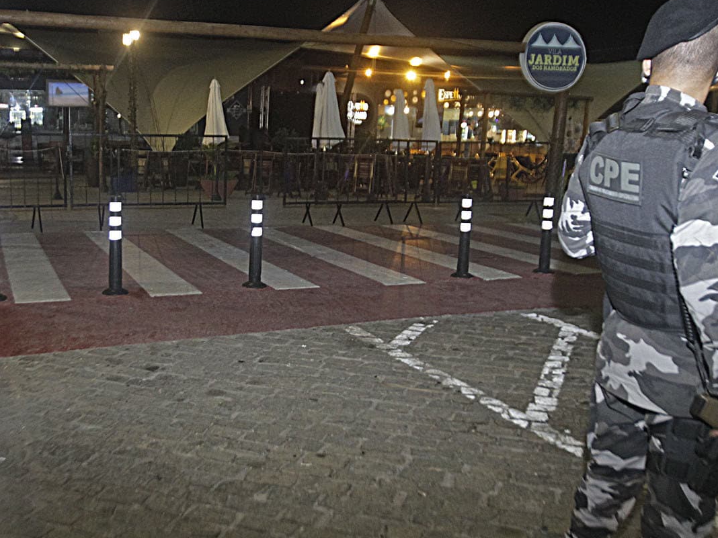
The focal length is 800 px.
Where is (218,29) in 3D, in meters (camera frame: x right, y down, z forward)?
(-2.98, -5.06, 16.87)

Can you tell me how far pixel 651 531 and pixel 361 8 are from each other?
2105 cm

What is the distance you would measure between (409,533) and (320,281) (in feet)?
20.9

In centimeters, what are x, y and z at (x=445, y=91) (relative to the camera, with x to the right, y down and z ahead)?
(304, -638, 2963)

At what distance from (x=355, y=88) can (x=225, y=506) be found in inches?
968

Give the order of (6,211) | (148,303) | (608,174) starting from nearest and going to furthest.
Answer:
(608,174)
(148,303)
(6,211)

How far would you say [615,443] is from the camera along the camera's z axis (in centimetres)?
304

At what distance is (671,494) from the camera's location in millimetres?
2816

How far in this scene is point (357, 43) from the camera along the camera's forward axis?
62.0 ft

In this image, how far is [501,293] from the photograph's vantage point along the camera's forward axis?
32.9ft

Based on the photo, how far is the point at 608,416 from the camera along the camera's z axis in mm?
3055

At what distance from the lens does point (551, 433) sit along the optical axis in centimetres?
540

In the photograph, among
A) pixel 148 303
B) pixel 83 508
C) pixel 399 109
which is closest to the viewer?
pixel 83 508

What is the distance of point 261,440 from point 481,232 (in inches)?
447

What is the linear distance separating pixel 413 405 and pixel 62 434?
2.43m

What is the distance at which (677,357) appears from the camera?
2.80m

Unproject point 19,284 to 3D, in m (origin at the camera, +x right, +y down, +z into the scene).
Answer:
(-4.00, 0.18, 9.12)

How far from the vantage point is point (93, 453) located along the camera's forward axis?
4.65 m

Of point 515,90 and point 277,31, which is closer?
point 277,31

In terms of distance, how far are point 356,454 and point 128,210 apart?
1285 centimetres

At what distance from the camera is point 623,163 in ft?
9.29

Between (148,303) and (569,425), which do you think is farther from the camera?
(148,303)

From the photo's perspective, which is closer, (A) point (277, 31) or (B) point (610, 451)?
(B) point (610, 451)
